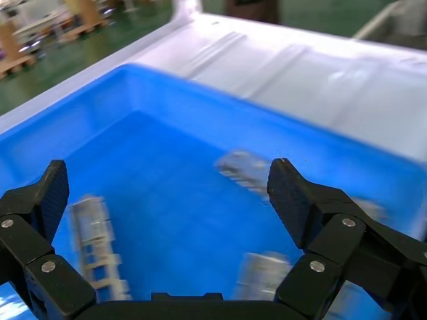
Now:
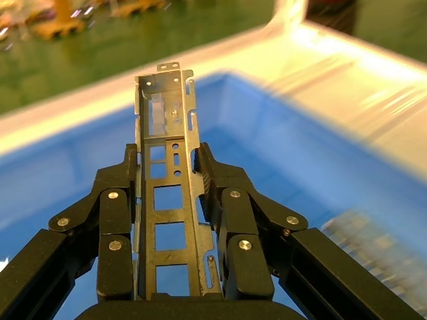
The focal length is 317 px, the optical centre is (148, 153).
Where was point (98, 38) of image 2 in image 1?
[50, 67]
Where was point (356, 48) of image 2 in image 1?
[245, 25]
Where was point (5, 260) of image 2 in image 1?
out of view
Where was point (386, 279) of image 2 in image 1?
[258, 190]
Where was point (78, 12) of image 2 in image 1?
[26, 47]
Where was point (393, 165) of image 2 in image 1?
[246, 105]
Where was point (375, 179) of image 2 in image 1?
[240, 120]
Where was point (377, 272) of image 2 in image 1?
[252, 187]
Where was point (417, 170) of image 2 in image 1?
[293, 109]
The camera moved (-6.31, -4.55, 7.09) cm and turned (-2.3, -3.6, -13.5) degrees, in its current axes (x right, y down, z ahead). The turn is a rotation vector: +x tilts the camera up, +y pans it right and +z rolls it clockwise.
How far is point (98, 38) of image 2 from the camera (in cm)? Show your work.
Match in image 1: (50, 67)
Lens distortion: small
Corrected for the turn = (50, 67) rotated by (2.3, 3.6, 13.5) degrees = (94, 36)
Parallax in x = 94 − 98 = -4 px, too small to triangulate
Estimated depth ≈ 384.6 cm
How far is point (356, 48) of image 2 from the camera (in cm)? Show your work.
Match in image 1: (245, 25)
Lens distortion: small
Corrected for the turn = (245, 25) rotated by (2.3, 3.6, 13.5) degrees = (299, 37)
Parallax in x = 299 − 356 = -57 px
Pixels from centre = 299 − 148 = 151 px
Depth = (focal length × move right − pixels from centre × move ahead) / parallax = (317 × (-6.31) − 151 × 7.09) / (-57) = (-2000.27 − 1070.59) / (-57) = -3070.86 / (-57) = 53.9 cm
